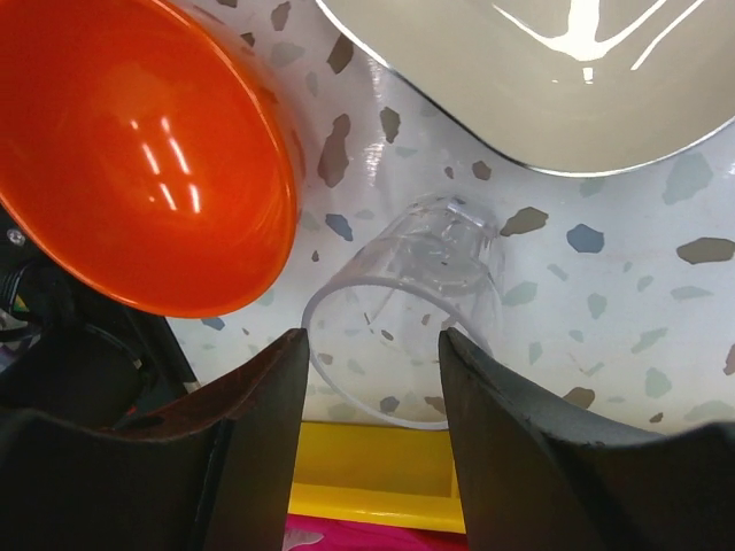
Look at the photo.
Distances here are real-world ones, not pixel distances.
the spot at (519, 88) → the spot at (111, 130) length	149 millimeters
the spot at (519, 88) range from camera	156 millimeters
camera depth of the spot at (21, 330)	248 millimeters
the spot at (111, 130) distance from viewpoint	167 millimeters
